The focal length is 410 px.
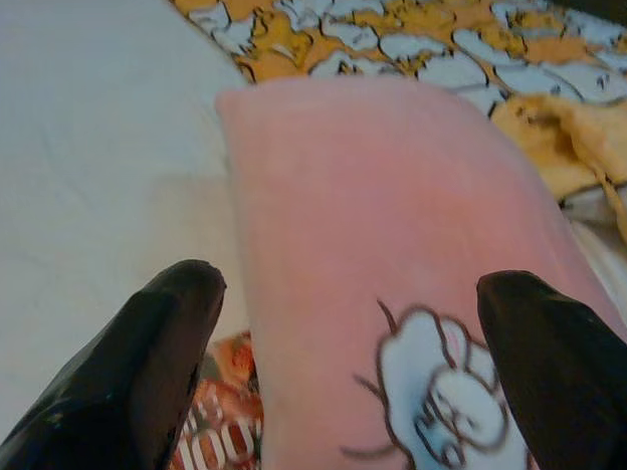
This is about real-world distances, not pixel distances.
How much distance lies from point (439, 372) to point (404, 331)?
2.3cm

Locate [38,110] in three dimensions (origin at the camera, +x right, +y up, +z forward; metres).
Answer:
(-0.311, 0.140, 0.467)

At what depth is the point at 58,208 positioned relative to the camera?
1.231 feet

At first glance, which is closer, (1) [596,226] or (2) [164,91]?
(1) [596,226]

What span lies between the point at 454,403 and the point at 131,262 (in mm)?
274

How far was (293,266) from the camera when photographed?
0.767 feet

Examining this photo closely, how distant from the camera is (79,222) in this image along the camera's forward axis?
367 millimetres

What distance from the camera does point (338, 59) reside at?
57.8 cm

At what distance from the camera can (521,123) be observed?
468 millimetres

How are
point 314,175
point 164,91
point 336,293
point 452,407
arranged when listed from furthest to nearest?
point 164,91 → point 314,175 → point 336,293 → point 452,407

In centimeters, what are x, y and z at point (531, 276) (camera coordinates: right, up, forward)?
(5.0, -1.0, 9.4)

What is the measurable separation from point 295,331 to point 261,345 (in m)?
0.025

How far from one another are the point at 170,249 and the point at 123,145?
0.525 ft

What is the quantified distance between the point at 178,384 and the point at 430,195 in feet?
0.651

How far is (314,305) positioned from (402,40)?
56.8 centimetres

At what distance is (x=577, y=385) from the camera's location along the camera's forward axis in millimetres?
65

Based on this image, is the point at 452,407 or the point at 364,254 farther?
the point at 364,254

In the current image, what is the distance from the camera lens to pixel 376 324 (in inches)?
7.91

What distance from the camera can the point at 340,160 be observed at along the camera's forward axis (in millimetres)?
270

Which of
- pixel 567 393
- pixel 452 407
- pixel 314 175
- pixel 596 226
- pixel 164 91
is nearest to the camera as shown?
pixel 567 393

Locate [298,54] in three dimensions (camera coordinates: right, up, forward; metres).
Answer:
(-0.020, 0.251, 0.576)

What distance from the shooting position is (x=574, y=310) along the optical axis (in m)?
0.076

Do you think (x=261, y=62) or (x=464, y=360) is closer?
(x=464, y=360)
